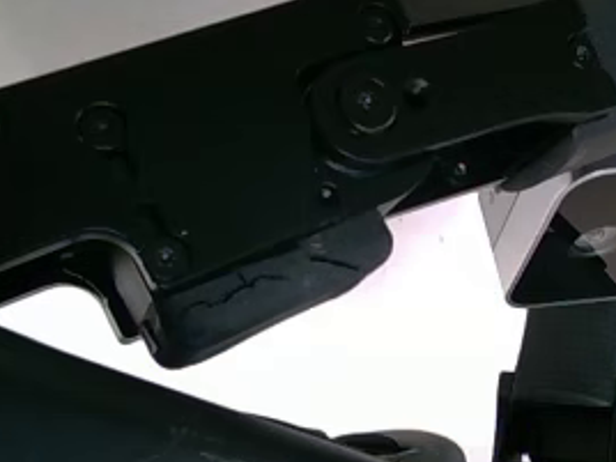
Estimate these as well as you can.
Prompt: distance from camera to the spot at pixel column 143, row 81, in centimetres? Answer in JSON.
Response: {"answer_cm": 8.5}

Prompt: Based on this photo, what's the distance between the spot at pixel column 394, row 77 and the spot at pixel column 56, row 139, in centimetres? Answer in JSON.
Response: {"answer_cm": 3.2}

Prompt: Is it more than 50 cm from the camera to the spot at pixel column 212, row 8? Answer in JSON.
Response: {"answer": false}

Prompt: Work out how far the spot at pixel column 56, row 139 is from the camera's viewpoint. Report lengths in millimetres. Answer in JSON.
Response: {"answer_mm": 81}

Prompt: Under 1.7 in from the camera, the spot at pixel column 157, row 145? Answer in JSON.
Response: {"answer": false}

